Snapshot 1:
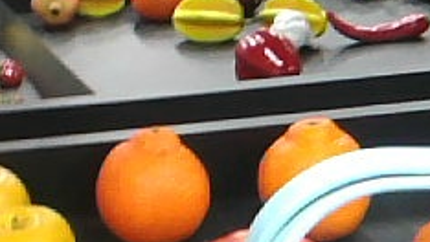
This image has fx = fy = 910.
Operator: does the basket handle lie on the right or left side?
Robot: Right
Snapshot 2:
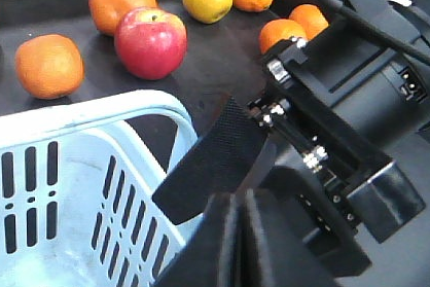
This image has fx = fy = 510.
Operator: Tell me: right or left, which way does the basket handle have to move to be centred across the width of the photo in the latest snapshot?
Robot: Right
